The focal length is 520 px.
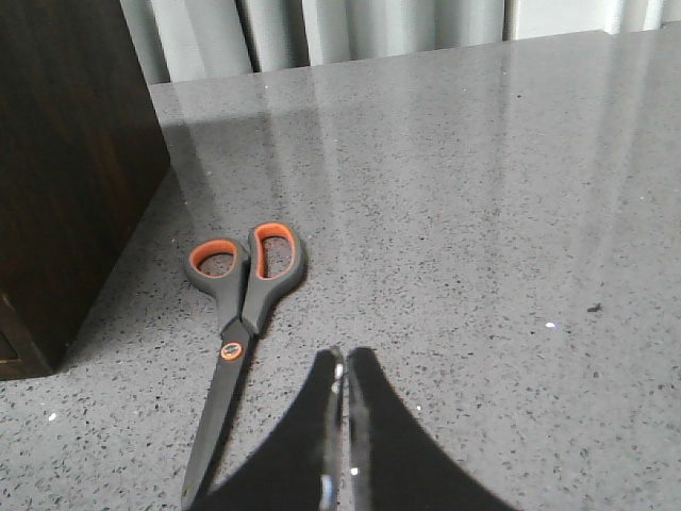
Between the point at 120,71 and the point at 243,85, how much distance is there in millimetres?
280

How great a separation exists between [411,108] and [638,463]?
15.88 inches

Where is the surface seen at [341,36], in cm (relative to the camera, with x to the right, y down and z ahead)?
(-0.5, -27.2, 68.7)

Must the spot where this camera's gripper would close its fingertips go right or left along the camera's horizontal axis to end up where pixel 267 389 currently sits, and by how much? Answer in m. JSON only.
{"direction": "left", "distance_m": 0.038}

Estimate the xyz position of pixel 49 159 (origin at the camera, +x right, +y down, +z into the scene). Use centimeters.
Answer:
(-16.0, -4.6, 28.5)

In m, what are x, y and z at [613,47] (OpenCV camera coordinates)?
(0.315, -0.231, 0.617)

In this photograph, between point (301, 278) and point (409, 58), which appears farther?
point (409, 58)

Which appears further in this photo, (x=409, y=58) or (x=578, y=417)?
(x=409, y=58)

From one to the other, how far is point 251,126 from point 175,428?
0.366 meters

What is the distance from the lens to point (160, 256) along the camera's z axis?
361 mm

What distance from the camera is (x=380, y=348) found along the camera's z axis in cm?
27.0

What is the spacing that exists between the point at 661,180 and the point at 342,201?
0.227m

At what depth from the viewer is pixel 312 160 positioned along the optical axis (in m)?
0.463

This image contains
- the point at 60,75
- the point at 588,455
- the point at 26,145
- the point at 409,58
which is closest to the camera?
the point at 588,455

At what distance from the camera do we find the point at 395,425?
81mm

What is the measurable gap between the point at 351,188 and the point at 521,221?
0.132 m

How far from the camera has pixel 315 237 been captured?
0.361 m

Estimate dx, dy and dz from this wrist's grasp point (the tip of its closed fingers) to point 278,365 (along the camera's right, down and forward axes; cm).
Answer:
(-3.5, 3.0, 15.0)

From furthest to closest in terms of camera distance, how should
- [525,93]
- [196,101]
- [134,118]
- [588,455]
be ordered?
[196,101], [525,93], [134,118], [588,455]

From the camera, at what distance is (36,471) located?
23.2 cm

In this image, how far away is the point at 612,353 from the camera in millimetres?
251

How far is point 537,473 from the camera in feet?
0.679

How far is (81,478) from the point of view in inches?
8.93

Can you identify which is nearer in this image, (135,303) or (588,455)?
(588,455)

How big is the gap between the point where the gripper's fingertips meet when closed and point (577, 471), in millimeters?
139

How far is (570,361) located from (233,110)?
45.9 cm

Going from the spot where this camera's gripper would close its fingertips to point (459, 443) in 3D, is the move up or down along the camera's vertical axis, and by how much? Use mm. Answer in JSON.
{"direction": "down", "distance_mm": 52}
